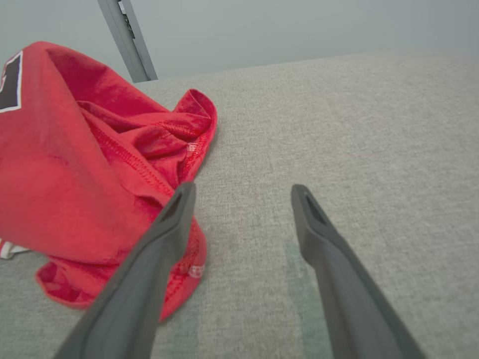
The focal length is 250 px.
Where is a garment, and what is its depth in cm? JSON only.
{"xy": [59, 177], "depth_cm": 13.7}
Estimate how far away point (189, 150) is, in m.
0.18
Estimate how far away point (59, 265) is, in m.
0.13
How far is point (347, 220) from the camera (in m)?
0.14
